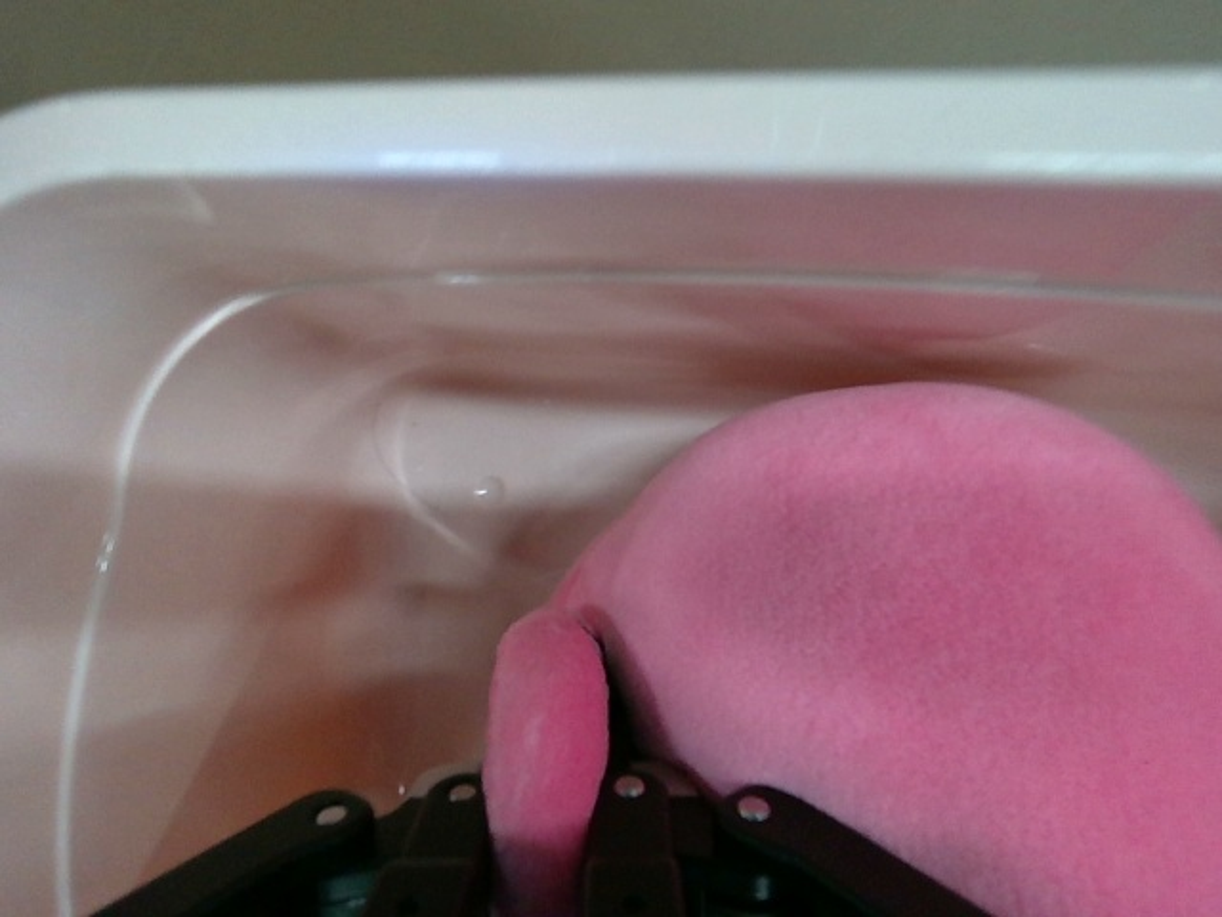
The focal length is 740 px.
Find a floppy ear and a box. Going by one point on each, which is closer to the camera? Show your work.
Floppy ear: pixel (545, 763), depth ≈ 10.7 cm
Box: pixel (350, 348), depth ≈ 18.4 cm
Compare the depths: 10.7 < 18.4
Closer to the camera: floppy ear
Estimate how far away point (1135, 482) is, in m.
0.148
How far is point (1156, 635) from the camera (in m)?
0.137
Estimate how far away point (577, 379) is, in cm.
21.1
